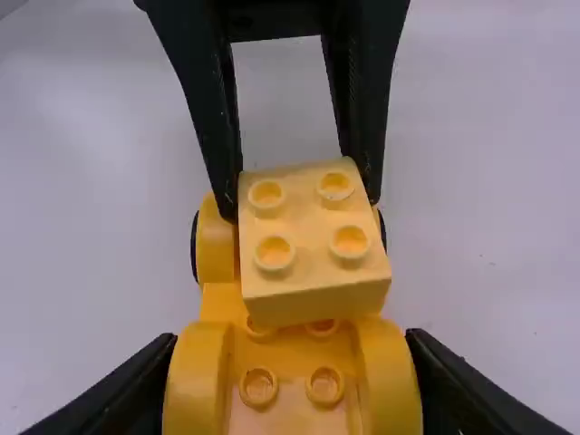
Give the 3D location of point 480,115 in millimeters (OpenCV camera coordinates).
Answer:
(105, -59, 195)

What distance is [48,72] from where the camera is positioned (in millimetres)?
235

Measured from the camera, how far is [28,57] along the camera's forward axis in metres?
0.25

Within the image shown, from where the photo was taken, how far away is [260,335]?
9.1cm

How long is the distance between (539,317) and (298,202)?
3.75 inches

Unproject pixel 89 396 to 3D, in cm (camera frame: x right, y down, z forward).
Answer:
(-3.6, 3.1, 6.2)

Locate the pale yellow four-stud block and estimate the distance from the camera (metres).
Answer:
(304, 217), 0.087 metres

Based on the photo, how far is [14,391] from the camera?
0.352 feet

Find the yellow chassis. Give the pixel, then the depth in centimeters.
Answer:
(292,367), 8.8 centimeters

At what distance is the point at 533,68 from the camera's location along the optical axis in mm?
228

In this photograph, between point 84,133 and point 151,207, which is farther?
point 84,133

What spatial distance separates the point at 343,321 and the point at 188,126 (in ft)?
0.47

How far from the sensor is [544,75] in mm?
222

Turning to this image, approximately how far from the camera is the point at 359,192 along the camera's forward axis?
8.8 centimetres

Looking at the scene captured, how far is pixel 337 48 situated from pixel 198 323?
96 mm

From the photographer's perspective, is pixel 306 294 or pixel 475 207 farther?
pixel 475 207

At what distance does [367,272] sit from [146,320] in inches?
3.25

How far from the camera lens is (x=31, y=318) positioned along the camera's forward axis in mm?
123
